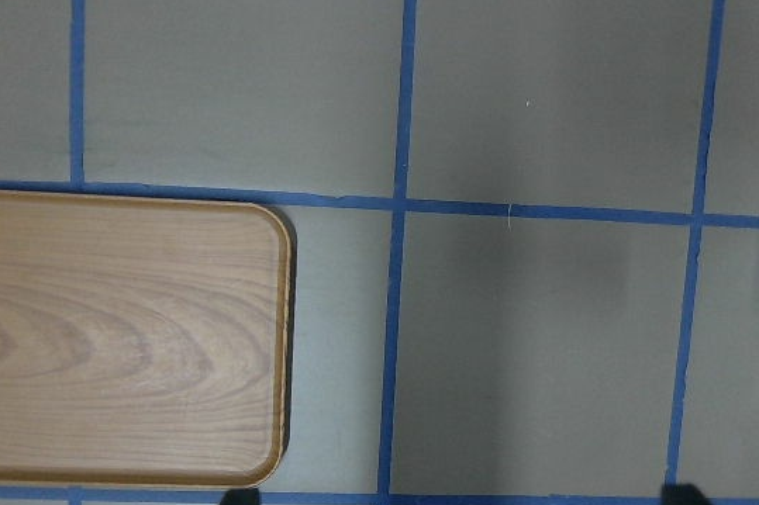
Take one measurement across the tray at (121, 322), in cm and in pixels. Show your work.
True size ~ 22.5 cm
Opposite edges: (114, 482), (122, 197)
Apparent size = sqrt((122 - 114)**2 + (482 - 197)**2) = 285 px
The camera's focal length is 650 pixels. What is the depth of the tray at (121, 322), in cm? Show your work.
Distance from the camera = focal length * true size / apparent size = 650 * 22.5 / 285 = 51.3 cm
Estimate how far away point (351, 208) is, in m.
0.508
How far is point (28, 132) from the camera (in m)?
0.484
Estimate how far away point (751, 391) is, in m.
0.548
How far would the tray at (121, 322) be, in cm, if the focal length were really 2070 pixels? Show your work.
Distance from the camera = focal length * true size / apparent size = 2070 * 22.5 / 285 = 163.4 cm
